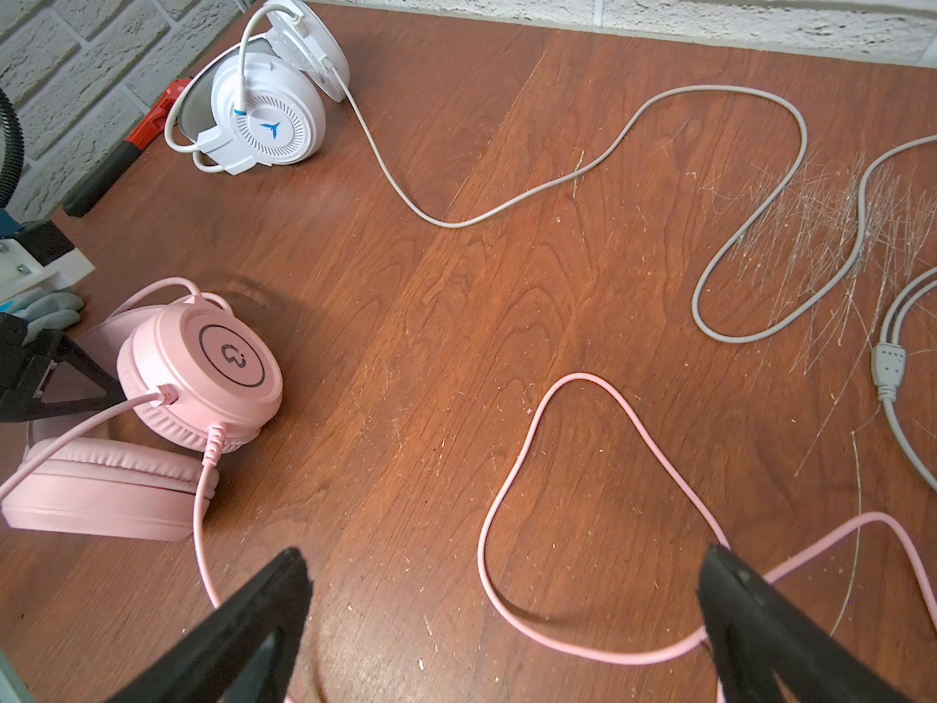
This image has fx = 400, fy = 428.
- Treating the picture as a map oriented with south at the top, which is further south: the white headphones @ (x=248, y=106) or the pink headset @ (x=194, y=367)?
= the white headphones
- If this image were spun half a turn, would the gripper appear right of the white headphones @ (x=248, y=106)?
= no
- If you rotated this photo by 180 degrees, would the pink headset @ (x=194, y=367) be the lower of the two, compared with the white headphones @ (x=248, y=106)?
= no
